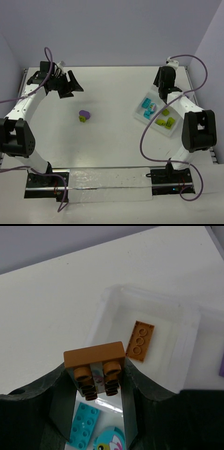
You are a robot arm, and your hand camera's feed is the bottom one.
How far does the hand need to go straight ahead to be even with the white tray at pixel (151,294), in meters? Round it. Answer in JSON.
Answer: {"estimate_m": 0.16}
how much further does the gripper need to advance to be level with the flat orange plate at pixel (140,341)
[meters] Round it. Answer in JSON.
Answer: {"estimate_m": 0.10}
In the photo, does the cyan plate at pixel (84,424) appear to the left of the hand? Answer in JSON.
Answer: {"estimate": true}
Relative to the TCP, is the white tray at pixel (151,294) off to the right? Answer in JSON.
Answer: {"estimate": true}
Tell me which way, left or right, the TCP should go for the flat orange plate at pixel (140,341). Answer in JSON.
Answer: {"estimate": "right"}
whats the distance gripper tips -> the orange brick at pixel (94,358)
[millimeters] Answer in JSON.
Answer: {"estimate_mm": 45}
